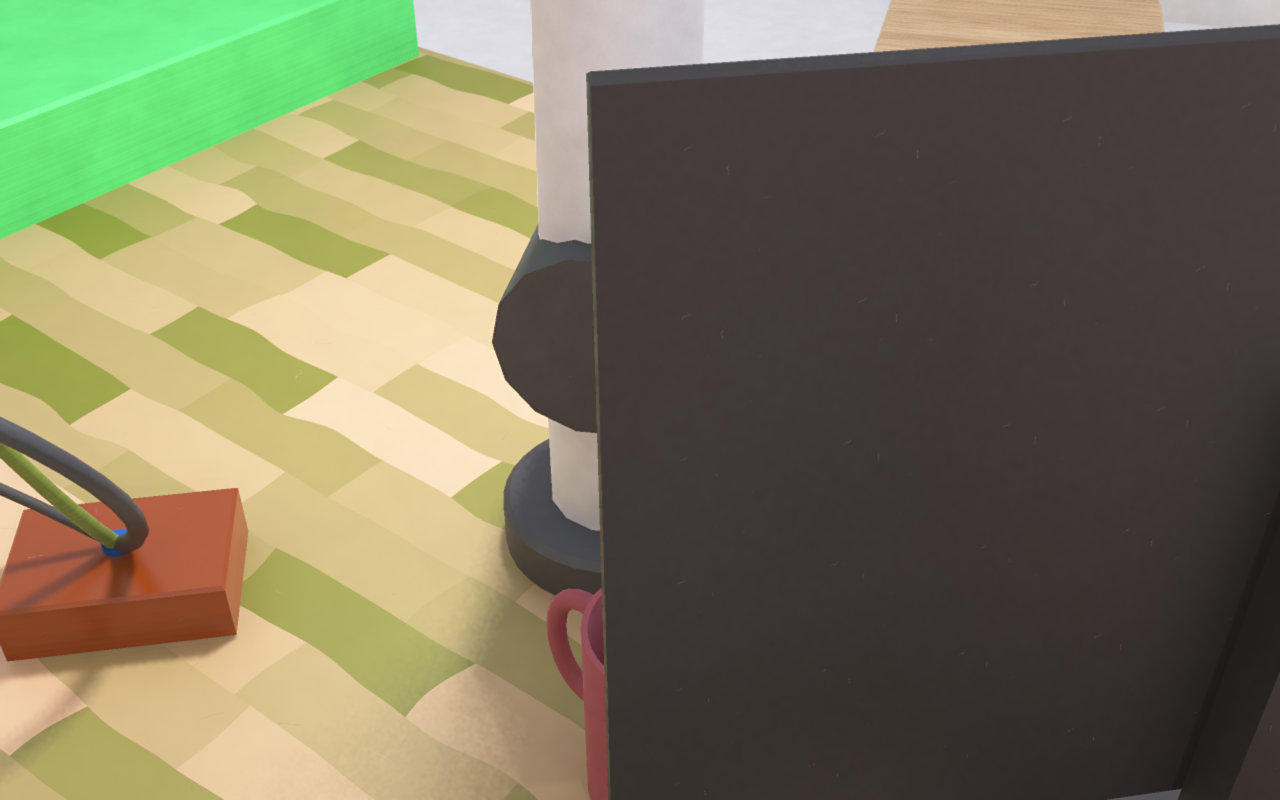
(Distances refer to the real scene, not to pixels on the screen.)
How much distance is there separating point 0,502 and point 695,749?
54.0 cm

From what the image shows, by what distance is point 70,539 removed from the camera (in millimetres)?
745

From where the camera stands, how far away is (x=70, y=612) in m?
0.706

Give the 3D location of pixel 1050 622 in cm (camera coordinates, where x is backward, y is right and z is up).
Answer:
(-48.0, 14.7, -8.0)

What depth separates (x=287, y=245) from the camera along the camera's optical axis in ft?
3.558

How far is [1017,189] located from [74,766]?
0.542 meters

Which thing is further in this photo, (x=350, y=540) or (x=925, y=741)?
(x=350, y=540)

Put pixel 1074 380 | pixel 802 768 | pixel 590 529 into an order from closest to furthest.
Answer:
pixel 1074 380 → pixel 802 768 → pixel 590 529

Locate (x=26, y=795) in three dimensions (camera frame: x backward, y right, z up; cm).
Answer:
(-65.2, -29.9, -19.3)

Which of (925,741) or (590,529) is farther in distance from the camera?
(590,529)

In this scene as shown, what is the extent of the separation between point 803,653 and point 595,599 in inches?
6.24

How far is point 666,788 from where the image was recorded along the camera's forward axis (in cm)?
50.1

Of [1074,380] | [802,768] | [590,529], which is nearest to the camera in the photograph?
[1074,380]

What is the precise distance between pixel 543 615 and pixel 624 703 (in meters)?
0.283

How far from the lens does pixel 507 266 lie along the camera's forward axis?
1.056m

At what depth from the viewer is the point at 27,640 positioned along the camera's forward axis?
713mm

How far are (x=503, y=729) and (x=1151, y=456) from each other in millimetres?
372

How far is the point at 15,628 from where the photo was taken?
2.319 ft

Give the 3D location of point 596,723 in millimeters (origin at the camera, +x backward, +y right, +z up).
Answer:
(-598, -19, -145)

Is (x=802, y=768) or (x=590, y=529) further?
(x=590, y=529)

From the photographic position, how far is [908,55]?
34.5 cm

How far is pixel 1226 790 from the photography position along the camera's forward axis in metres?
0.519

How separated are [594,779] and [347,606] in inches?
7.93
